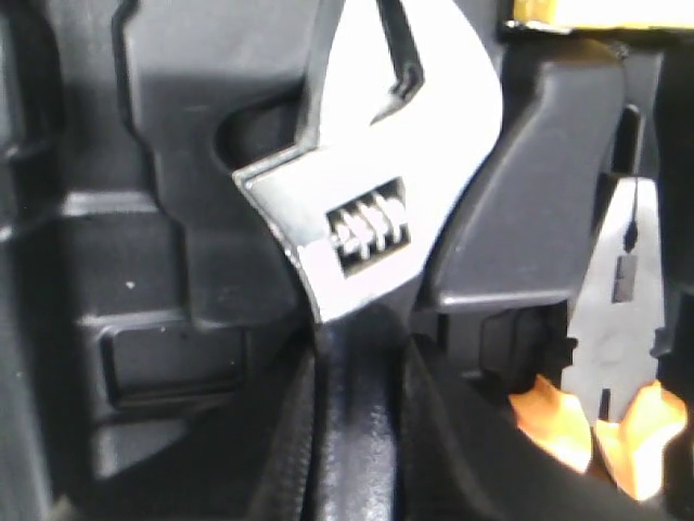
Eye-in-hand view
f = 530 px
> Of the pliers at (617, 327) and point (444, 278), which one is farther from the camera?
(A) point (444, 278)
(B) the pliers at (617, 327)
(B)
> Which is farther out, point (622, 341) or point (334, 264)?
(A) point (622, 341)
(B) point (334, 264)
(A)
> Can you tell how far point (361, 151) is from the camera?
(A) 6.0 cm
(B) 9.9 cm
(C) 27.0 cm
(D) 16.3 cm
(B)
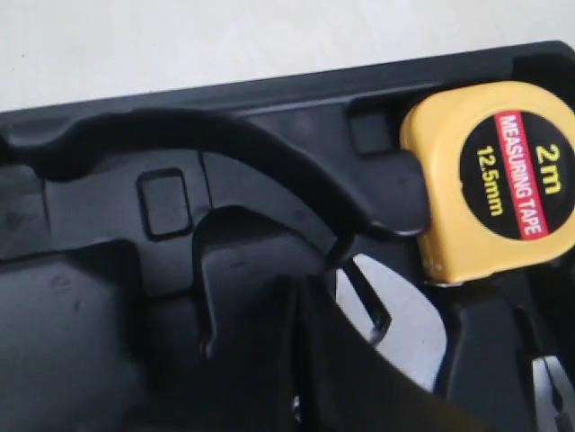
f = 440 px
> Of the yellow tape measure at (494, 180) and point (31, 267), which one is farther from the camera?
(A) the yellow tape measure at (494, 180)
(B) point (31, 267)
(A)
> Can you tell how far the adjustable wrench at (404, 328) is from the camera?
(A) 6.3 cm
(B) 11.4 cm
(B)
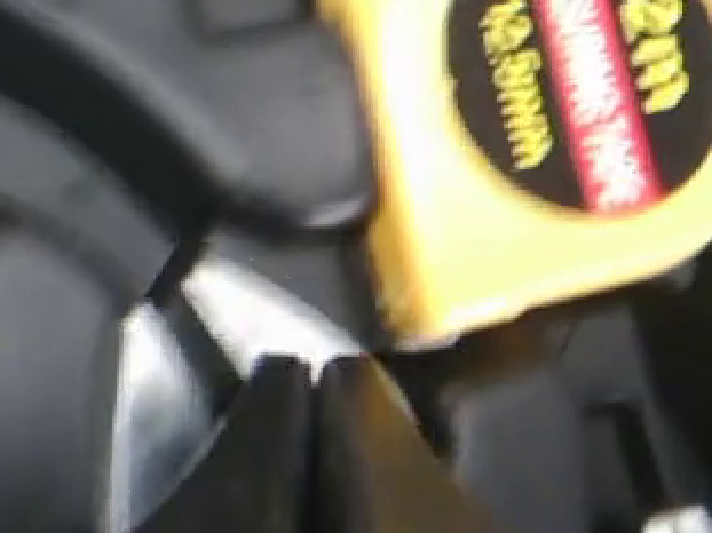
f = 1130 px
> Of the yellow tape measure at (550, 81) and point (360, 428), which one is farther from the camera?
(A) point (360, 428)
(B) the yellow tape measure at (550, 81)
(B)
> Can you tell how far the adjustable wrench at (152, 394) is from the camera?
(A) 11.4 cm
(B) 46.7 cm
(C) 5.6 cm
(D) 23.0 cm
(A)
